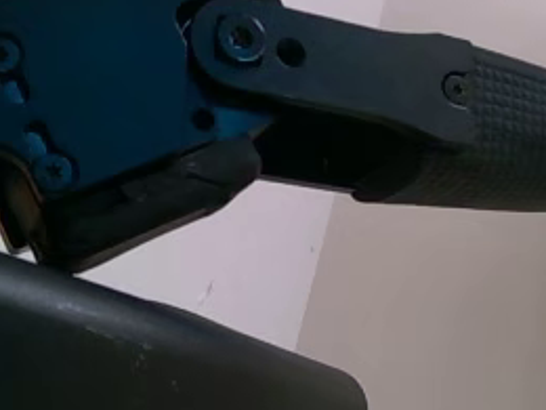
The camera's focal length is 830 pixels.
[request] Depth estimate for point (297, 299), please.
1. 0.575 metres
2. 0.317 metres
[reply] 1. 0.575 metres
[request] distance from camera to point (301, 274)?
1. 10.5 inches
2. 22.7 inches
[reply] 2. 22.7 inches
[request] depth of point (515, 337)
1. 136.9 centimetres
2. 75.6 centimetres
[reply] 2. 75.6 centimetres
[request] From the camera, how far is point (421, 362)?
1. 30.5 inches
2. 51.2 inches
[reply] 1. 30.5 inches
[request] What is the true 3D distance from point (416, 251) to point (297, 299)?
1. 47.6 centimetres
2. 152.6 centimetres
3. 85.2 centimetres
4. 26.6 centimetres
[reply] 4. 26.6 centimetres
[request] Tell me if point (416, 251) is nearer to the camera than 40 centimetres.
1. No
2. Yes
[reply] 1. No
